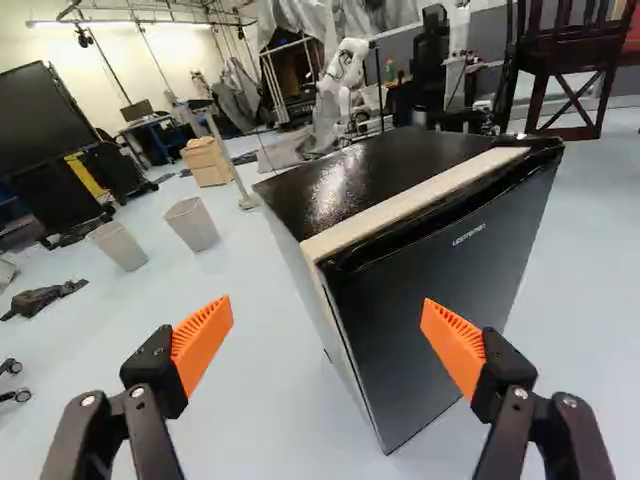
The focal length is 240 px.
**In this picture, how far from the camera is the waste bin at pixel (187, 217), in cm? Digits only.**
182

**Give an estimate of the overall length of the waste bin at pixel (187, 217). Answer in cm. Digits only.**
42

